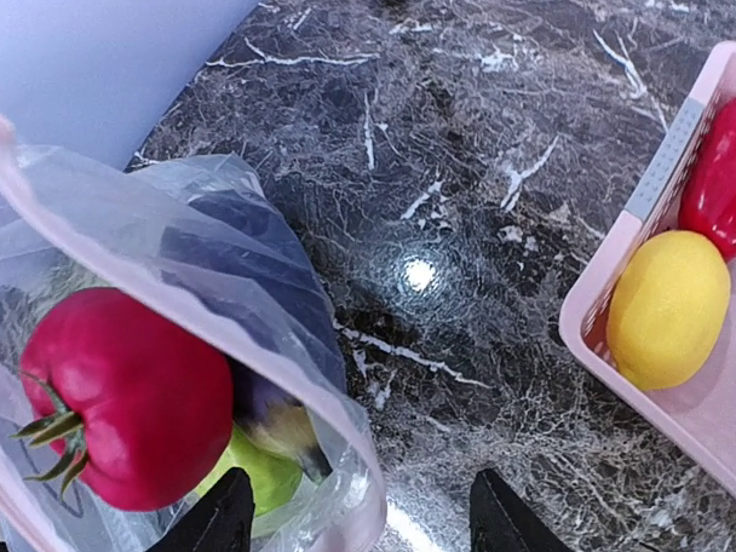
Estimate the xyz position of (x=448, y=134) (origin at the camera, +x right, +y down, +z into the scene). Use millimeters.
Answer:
(62, -108, 301)

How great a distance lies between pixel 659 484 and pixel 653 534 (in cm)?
3.0

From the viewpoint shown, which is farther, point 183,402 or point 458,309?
point 458,309

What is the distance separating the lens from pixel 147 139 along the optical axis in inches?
19.82

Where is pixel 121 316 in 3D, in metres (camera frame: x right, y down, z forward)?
(-0.071, 0.012, 0.104)

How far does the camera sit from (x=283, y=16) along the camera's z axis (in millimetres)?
456

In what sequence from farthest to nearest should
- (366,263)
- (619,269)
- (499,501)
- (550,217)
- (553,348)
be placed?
(366,263) → (550,217) → (553,348) → (619,269) → (499,501)

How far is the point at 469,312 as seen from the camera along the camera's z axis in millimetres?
255

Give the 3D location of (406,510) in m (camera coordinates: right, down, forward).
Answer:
(0.024, 0.146, 0.231)

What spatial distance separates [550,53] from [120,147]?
22.00 inches

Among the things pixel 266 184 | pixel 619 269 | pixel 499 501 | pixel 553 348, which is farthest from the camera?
pixel 266 184

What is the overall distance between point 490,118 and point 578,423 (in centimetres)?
22.1

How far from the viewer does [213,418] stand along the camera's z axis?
0.382 ft

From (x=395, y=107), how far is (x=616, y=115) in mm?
179

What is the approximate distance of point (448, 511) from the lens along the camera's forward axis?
0.724 ft

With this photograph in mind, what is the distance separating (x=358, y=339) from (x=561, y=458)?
5.99 inches

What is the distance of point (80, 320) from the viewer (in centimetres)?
10.0

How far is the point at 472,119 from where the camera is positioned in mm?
296

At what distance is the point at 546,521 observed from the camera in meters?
0.196

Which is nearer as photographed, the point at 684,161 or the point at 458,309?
the point at 684,161

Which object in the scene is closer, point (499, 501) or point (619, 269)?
point (499, 501)

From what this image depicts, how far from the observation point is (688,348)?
147mm

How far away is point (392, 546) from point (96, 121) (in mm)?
604
